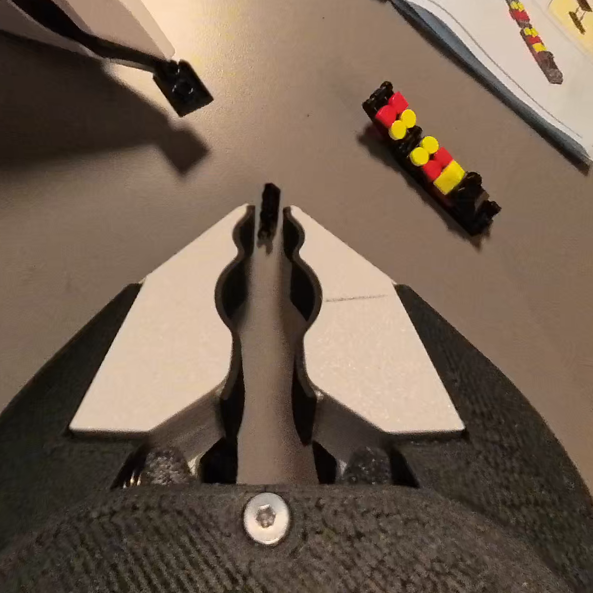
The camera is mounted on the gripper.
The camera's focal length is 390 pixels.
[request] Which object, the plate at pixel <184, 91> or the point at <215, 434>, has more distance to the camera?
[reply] The plate at pixel <184, 91> is the more distant one.
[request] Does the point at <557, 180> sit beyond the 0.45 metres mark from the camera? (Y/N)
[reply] N.
